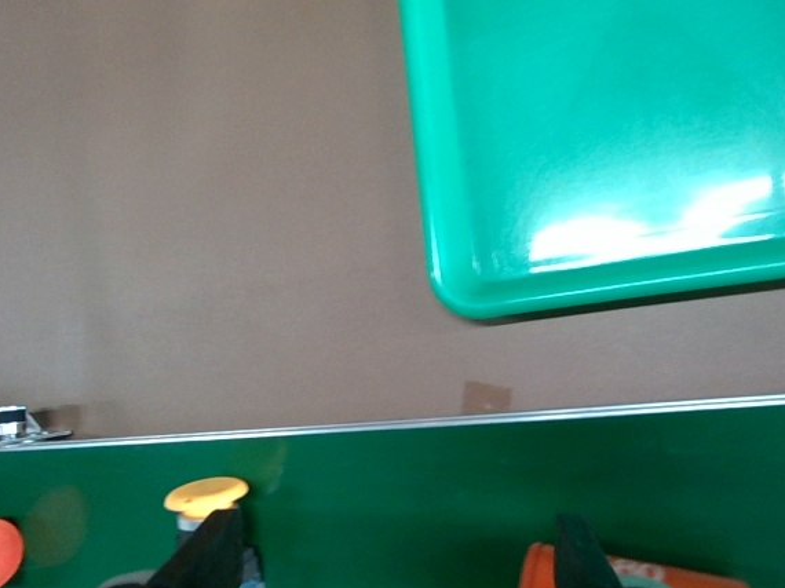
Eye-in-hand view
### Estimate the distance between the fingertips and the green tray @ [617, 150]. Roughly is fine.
Close to 23 cm.

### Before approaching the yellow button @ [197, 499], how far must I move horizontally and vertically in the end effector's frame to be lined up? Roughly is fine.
It's 11 cm to the left and 4 cm down in the gripper's frame.

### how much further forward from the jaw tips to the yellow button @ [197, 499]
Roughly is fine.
Around 10 cm forward.

